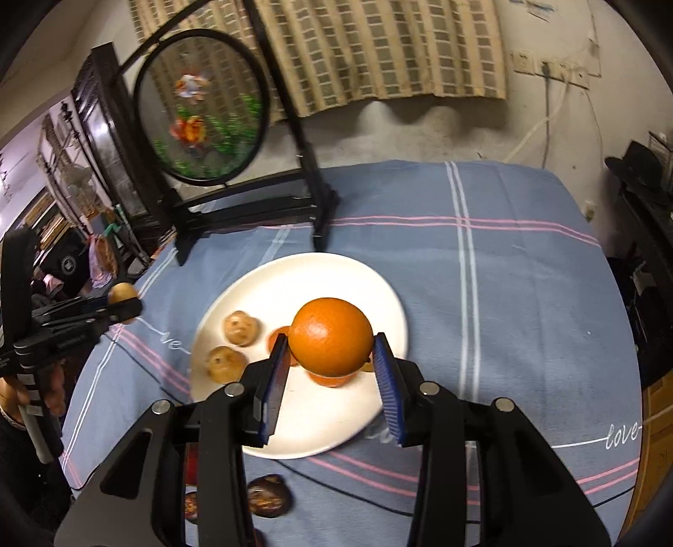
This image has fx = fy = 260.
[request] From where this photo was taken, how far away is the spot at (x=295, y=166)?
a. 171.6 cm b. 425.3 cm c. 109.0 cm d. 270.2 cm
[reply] c.
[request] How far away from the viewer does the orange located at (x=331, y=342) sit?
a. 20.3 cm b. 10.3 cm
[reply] b.
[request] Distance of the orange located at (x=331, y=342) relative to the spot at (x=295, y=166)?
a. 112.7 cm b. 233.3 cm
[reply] a.
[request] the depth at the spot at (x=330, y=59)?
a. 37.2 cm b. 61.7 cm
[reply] b.
